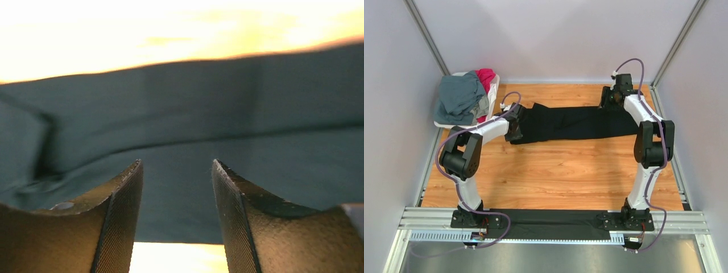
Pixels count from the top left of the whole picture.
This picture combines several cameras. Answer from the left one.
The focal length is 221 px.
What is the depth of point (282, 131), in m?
0.205
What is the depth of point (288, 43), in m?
0.189
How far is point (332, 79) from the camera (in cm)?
18.6
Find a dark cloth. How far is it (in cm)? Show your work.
Position in the image: (188, 114)
Edge pixels: (175, 63), (194, 242)
Size in the image = sqrt((194 - 175)**2 + (242 - 63)**2) = 180 px
Real size ~ 20.0 cm
Depth = focal length * real size / size in the image = 221 * 20.0 / 180 = 24.6 cm
